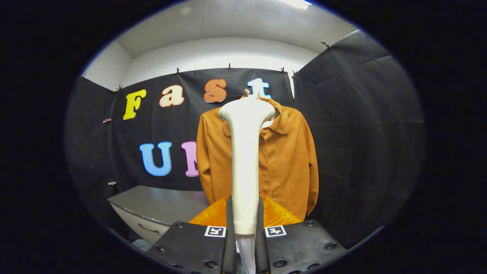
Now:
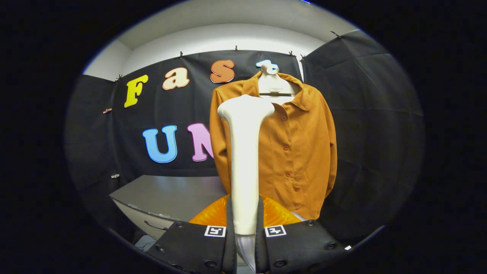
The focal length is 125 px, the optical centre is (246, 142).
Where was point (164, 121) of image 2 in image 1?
[160, 137]
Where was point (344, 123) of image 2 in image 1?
[331, 140]
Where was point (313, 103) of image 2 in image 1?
[292, 126]
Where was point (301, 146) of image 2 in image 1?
[278, 167]
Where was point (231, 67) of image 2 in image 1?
[223, 87]
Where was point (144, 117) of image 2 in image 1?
[141, 131]
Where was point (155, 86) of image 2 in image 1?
[152, 102]
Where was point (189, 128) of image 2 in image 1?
[183, 145]
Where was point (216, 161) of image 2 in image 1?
[201, 178]
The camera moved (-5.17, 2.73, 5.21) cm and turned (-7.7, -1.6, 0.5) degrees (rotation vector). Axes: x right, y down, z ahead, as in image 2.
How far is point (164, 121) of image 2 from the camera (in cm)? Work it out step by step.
Match in image 1: (160, 137)
Lens distortion: too large to triangulate
Depth ≈ 78.2 cm
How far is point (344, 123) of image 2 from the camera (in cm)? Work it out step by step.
Match in image 1: (331, 140)
Lens distortion: too large to triangulate
Depth ≈ 64.6 cm
